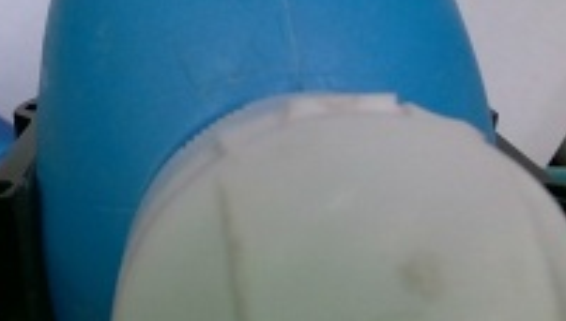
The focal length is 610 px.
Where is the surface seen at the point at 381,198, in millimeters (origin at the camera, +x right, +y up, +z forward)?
(10, -4, 67)

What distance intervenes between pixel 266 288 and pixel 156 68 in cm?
3.6

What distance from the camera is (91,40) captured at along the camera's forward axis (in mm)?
87

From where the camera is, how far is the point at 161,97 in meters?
0.082

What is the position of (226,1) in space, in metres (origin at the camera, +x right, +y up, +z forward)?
(-0.008, 0.022, 0.085)

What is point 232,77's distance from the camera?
0.081m

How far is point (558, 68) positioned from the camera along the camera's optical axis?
431 mm

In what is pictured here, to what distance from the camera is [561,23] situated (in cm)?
42.7

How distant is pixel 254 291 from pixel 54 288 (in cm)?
4.3

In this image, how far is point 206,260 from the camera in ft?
0.212

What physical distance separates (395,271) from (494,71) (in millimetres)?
388

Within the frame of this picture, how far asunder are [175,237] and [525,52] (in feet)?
1.332

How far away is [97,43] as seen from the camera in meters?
0.086

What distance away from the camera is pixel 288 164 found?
6.8 centimetres

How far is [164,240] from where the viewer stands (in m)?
0.066

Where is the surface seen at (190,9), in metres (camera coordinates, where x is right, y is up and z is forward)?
(-0.013, 0.021, 0.084)

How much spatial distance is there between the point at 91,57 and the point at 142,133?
0.015m
